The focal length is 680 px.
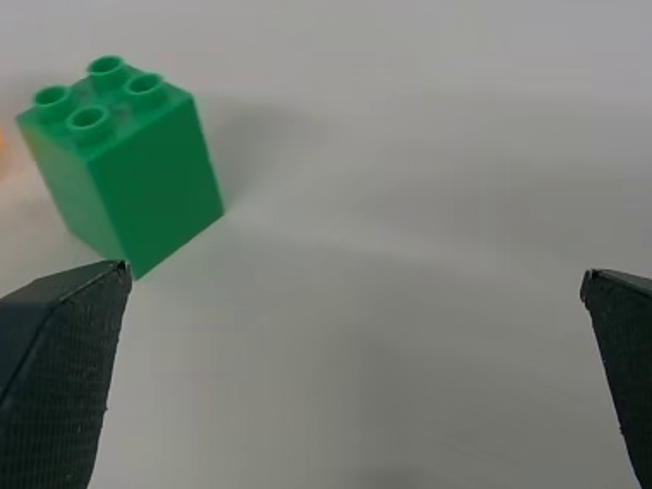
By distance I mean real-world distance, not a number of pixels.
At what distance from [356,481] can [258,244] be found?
72 millimetres

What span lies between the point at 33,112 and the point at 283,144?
0.233 ft

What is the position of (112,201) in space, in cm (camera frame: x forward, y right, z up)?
(16.0, -5.1, 1.0)

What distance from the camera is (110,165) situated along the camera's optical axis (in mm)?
157

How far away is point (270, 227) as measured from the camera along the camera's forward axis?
0.583ft

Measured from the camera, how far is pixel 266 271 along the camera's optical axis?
6.53 inches

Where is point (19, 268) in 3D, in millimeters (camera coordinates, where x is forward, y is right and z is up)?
(182, -84, -7)

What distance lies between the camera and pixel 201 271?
0.557 feet

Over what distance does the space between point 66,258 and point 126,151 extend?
0.04 metres

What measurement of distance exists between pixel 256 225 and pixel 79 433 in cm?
10.5

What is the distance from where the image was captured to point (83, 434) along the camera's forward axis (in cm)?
8.0

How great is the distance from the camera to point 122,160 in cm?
15.8

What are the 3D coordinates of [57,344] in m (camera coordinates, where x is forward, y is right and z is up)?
(0.073, -0.029, -0.011)

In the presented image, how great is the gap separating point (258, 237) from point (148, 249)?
0.03m

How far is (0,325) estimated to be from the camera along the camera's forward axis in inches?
2.78

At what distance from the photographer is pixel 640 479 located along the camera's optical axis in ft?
0.28

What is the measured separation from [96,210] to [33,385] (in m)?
0.10

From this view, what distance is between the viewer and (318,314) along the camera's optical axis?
0.15m
